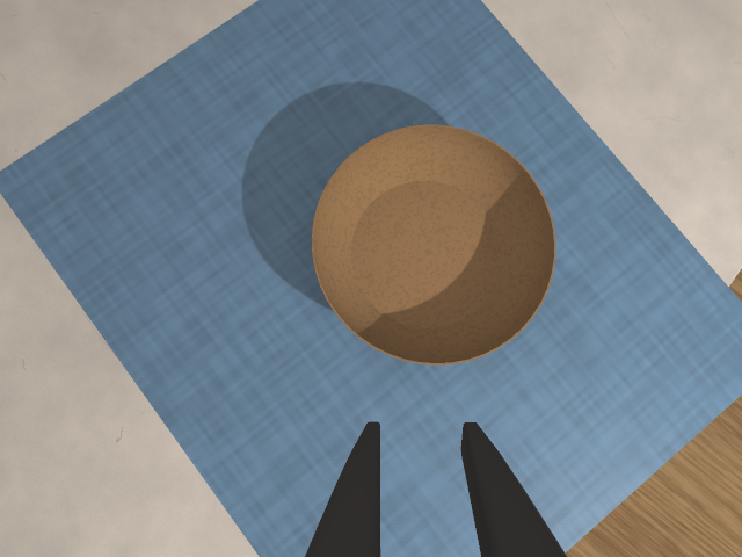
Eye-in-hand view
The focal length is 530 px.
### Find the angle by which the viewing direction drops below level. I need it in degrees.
81 deg.

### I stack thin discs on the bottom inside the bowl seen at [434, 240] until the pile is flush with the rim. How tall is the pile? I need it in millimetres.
35 millimetres.

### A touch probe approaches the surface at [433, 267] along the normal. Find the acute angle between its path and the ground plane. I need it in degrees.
90 deg.

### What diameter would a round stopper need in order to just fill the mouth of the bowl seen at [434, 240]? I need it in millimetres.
139 millimetres.

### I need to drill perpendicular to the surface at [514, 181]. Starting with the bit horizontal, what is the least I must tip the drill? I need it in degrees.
23 deg.

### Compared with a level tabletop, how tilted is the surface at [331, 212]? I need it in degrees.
59 deg.

